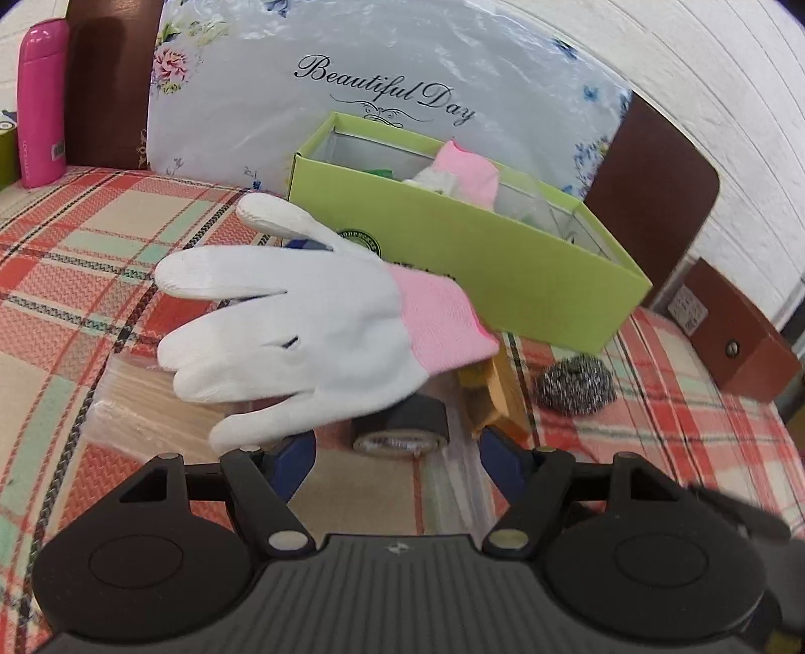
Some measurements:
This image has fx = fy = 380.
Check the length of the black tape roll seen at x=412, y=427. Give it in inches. 1.7
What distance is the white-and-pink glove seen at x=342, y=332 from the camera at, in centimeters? 15.8
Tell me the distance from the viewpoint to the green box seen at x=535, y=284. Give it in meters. 0.252
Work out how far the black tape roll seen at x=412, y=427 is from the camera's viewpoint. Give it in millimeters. 163
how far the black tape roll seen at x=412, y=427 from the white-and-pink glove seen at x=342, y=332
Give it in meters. 0.052
